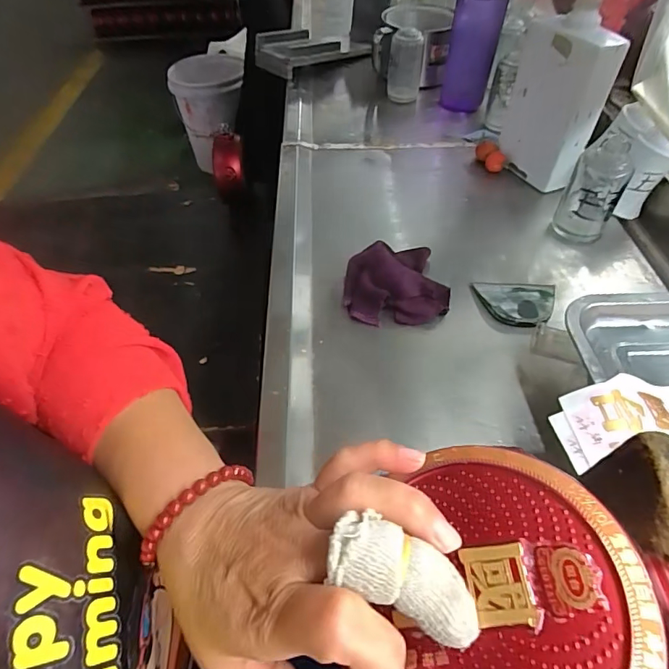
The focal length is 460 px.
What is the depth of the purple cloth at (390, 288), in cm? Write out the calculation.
Endpoints: (343, 288), (450, 289)
Physical size ≈ 11.0 cm
Size in pixels = √((450 - 343)² + (289 - 288)²) = 107 px
Depth = focal length · physical size / size in pixels = 460 · 11.0 / 107 = 47.3 cm
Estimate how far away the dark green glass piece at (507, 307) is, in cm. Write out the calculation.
Endpoints: (471, 288), (555, 291)
Physical size ≈ 8.5 cm
Size in pixels = √((555 - 471)² + (291 - 288)²) = 84 px
Depth = focal length · physical size / size in pixels = 460 · 8.5 / 84 = 46.5 cm
